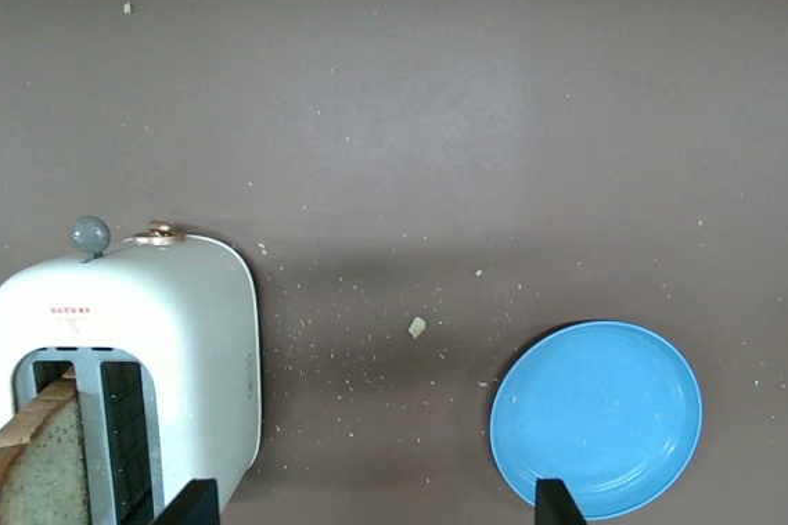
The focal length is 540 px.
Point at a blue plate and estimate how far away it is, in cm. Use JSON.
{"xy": [597, 406], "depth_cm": 50.9}
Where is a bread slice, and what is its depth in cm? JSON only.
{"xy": [28, 522], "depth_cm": 29.8}
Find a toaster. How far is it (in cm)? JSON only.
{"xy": [148, 316], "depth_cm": 32.4}
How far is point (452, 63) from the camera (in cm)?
45.1
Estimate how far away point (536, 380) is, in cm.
50.0
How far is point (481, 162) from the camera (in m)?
0.468
